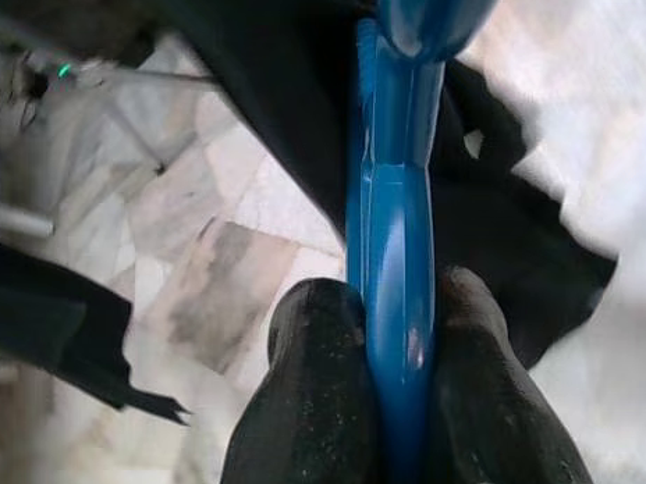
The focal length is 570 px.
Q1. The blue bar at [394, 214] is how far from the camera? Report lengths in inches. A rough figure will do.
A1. It's roughly 3 in from the lens.

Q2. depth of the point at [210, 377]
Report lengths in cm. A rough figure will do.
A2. Approximately 111 cm.

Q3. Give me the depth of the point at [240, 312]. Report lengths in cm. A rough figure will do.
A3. It's roughly 110 cm from the lens.

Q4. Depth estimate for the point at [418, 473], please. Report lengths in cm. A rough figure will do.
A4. Somewhere near 6 cm.

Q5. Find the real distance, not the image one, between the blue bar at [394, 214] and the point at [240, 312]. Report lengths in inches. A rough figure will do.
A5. I'd say 41 in.

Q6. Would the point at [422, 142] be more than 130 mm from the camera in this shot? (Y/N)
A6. N

